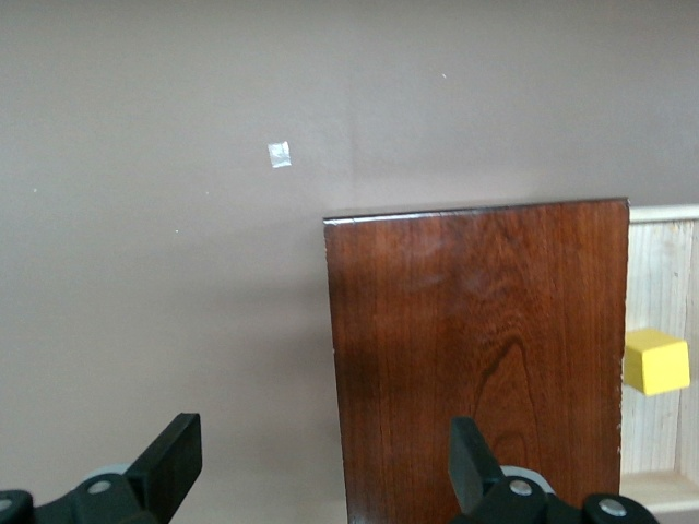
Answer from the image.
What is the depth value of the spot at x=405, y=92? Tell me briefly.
Close to 52.9 centimetres.

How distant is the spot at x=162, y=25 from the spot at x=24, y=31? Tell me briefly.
About 16.2 centimetres, straight-line.

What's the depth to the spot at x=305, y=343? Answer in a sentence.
It's roughly 57.6 centimetres from the lens.

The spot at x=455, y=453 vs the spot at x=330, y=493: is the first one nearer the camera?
yes

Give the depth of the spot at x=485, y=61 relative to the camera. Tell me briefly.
Somewhere near 52.6 centimetres.

